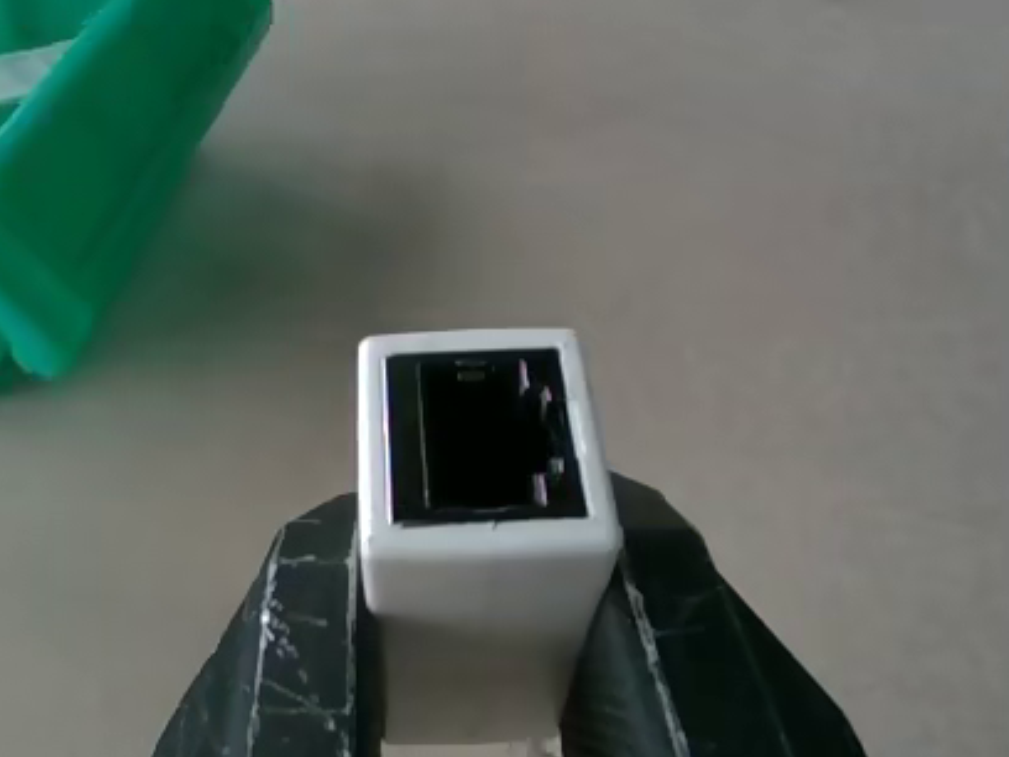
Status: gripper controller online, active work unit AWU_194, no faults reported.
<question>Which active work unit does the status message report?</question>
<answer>The status message reports the active work unit as AWU_194.</answer>
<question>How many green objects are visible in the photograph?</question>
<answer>One green object is visible, at the upper left.</answer>
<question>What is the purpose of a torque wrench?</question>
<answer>A torque wrench is used to tighten a fastener to a specified torque.</answer>
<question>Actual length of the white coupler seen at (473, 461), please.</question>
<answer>3.5 centimeters</answer>
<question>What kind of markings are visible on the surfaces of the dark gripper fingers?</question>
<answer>Pale scratches and lines</answer>
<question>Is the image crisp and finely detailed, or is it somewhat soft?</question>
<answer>The image is somewhat soft and lacks fine detail.</answer>
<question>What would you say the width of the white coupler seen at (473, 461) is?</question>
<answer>1.8 centimeters</answer>
